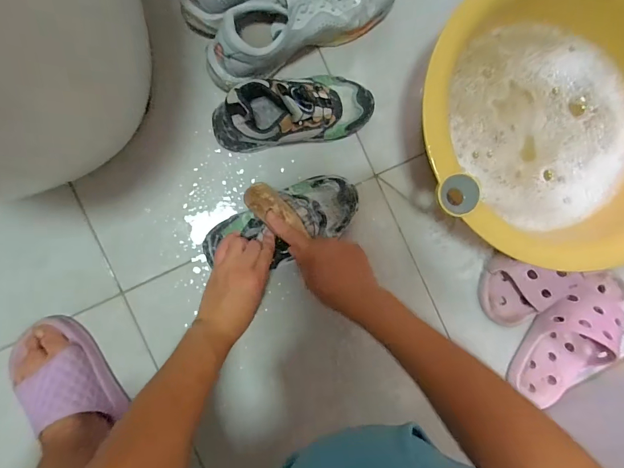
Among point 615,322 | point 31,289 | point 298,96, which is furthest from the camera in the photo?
point 615,322

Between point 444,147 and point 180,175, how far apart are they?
1.151ft

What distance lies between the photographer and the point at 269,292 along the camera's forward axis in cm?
53.8

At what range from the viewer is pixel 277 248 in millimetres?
476

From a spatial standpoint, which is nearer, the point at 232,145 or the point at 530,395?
the point at 232,145

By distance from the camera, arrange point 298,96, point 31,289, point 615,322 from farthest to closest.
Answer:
point 615,322, point 31,289, point 298,96

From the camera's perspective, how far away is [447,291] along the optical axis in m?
0.574

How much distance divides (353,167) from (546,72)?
288 mm

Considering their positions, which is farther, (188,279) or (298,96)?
(188,279)

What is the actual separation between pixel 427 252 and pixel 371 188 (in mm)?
130

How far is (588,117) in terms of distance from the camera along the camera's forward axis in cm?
52.5

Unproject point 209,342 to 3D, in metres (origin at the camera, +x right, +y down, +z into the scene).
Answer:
(-0.106, 0.110, 0.377)

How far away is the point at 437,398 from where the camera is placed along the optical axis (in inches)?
13.92

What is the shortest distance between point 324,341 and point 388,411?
0.412 ft

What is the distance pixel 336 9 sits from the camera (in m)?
0.463

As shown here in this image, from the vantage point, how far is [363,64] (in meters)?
0.540

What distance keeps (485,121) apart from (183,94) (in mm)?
417

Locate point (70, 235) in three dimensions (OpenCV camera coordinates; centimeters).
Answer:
(-33.5, 0.2, 48.7)

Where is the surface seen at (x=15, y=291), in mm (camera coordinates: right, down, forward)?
(-407, 79, 480)

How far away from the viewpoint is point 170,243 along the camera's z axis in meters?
0.511

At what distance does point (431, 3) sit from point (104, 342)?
2.241 ft

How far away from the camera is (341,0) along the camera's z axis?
1.541 feet

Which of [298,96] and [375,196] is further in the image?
[375,196]
